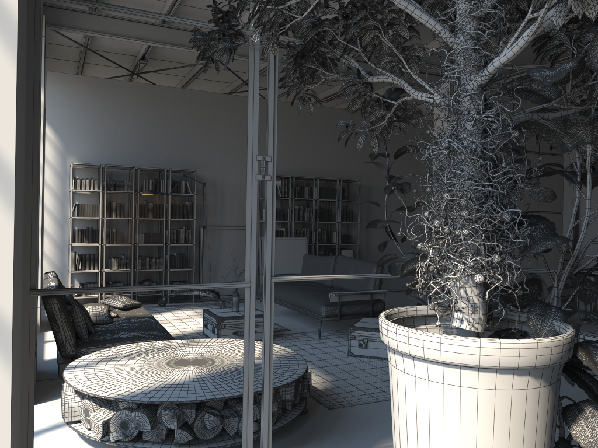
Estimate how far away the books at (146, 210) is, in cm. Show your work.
Endpoints: (145, 199), (146, 217)
Real span ~ 30.0 cm
Span in pixels = sqrt((146 - 145)**2 + (217 - 199)**2) = 18 px
Focal length ~ 520 px
Depth = focal length * real span / span in pixels = 520 * 30.0 / 18 = 866.7 cm
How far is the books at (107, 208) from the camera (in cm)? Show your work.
Endpoints: (107, 198), (107, 217)
Real span ~ 30.3 cm
Span in pixels = 217 - 198 = 19 px
Depth = focal length * real span / span in pixels = 520 * 30.3 / 19 = 829.3 cm
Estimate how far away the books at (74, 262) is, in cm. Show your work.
Endpoints: (74, 251), (73, 270)
Real span ~ 30.3 cm
Span in pixels = sqrt((74 - 73)**2 + (270 - 251)**2) = 19 px
Depth = focal length * real span / span in pixels = 520 * 30.3 / 19 = 829.3 cm
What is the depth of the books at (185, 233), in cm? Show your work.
Endpoints: (184, 226), (185, 243)
Real span ~ 30.0 cm
Span in pixels = sqrt((185 - 184)**2 + (243 - 226)**2) = 17 px
Depth = focal length * real span / span in pixels = 520 * 30.0 / 17 = 917.6 cm
